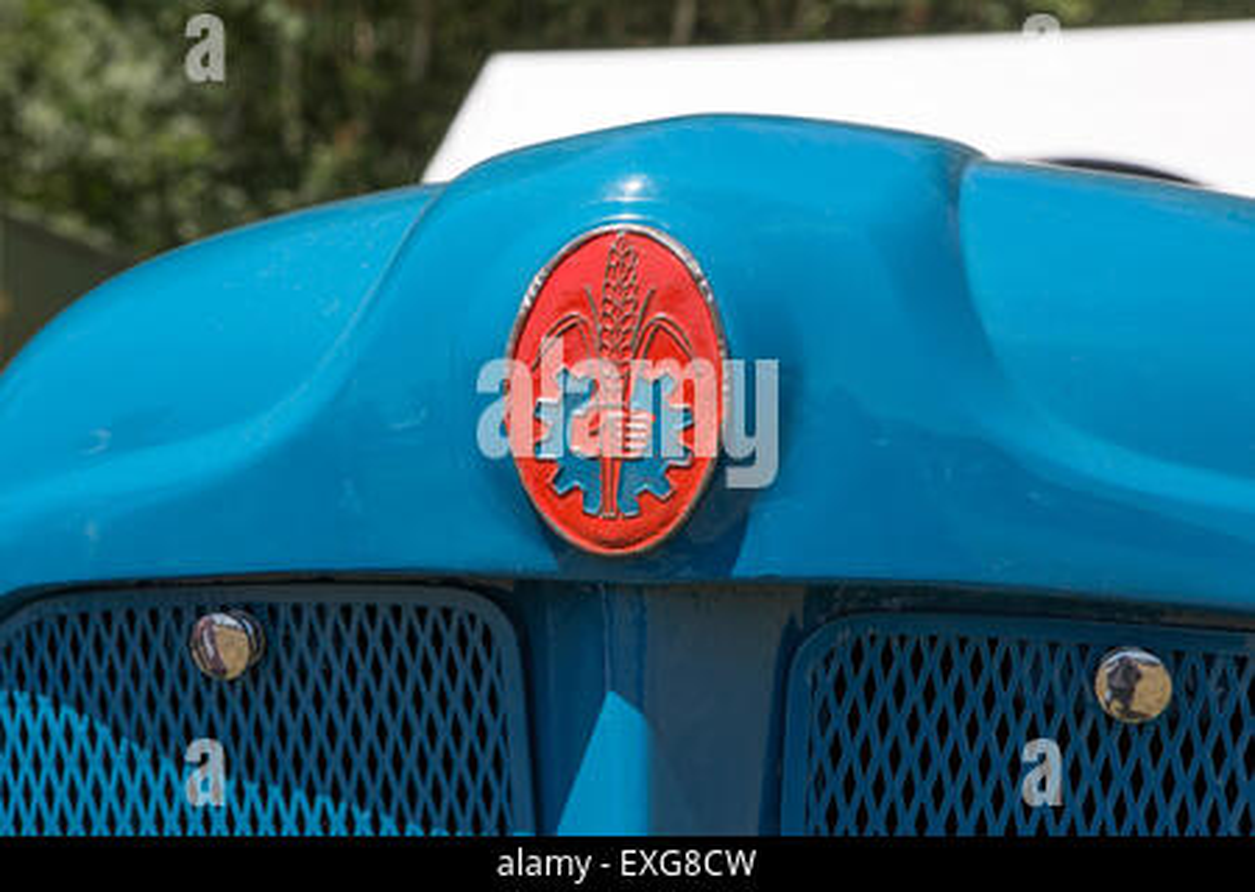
* **point-to-point distance the bolt head on grille at column 1133, row 687–the red oval badge at column 617, row 388:** 21.0 centimetres
* **the bolt head on grille at column 1133, row 687 breadth:** 2.8 centimetres
* **the red oval badge at column 617, row 388 width estimate:** 7.2 centimetres
* **the red oval badge at column 617, row 388 actual length:** 11.1 centimetres
